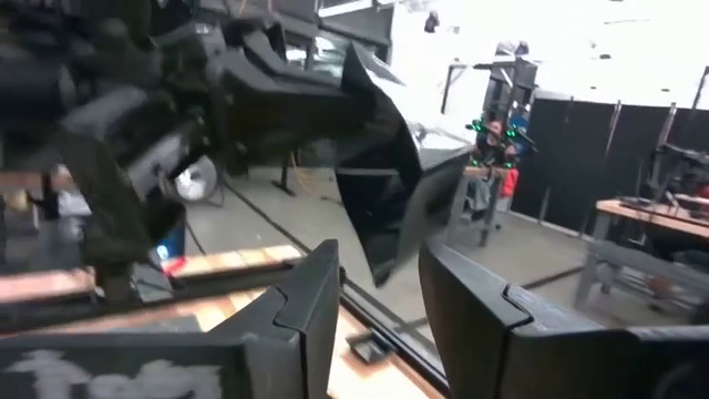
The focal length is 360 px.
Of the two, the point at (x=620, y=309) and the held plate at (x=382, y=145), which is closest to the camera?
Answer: That's the held plate at (x=382, y=145).
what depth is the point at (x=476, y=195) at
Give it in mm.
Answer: I'd estimate 3696 millimeters.
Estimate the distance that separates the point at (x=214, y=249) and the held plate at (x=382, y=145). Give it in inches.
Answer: My estimate is 116.0 inches.
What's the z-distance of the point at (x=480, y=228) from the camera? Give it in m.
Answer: Around 3.881 meters.
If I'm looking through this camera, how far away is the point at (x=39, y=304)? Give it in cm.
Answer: About 54.5 centimeters from the camera.
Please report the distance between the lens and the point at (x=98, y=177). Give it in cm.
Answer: Around 11.3 centimeters.
